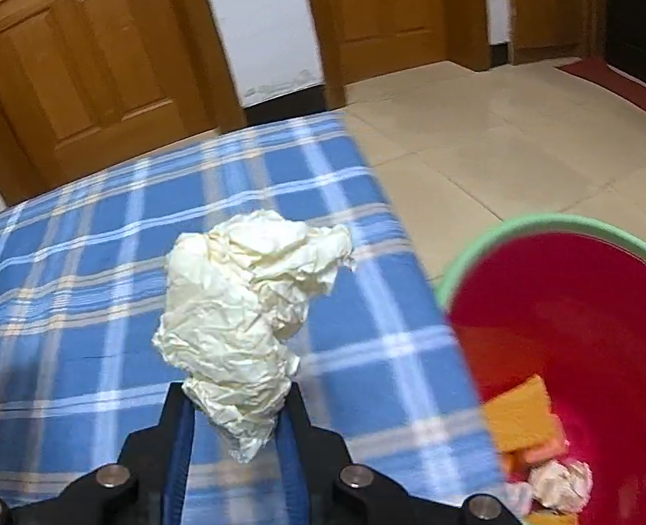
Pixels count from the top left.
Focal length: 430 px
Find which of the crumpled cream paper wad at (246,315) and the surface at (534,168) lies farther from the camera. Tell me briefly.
Farther: the surface at (534,168)
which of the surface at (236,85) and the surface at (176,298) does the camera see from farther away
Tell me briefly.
Probably the surface at (236,85).
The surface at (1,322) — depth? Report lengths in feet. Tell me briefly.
I'd say 0.8 ft.
